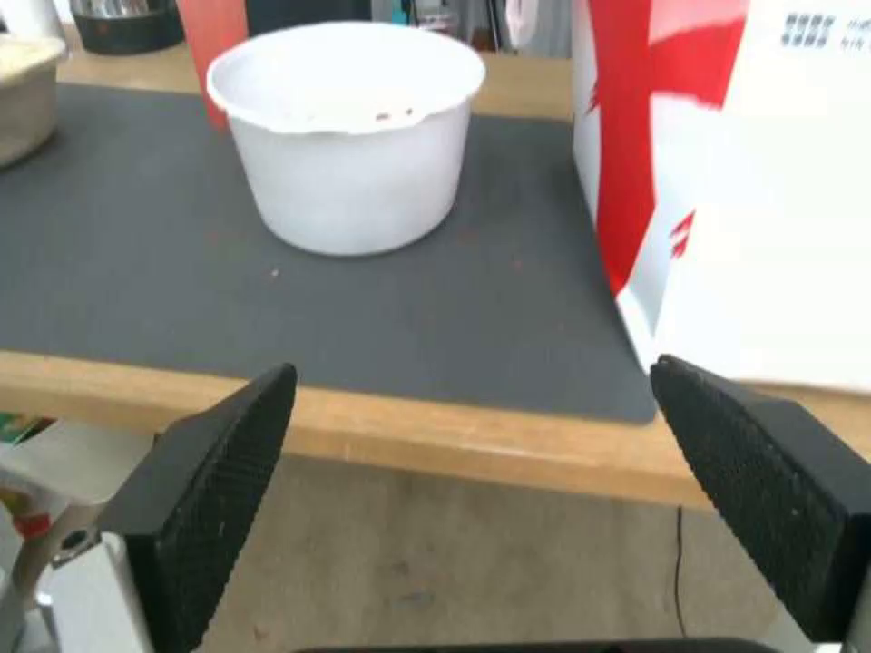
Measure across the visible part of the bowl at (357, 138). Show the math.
Physical span ≈ 18.0 cm
Endpoints: (233, 138), (464, 138)
Span in the image = 464 - 233 = 231 px
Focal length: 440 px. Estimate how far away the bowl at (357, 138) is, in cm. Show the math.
Distance = focal length * physical span / span in the image = 440 * 18.0 / 231 = 34.3 cm
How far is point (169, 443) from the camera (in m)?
0.08
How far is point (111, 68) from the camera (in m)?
0.68
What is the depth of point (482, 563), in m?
1.06
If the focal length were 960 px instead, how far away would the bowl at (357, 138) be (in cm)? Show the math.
Distance = focal length * physical span / span in the image = 960 * 18.0 / 231 = 74.8 cm
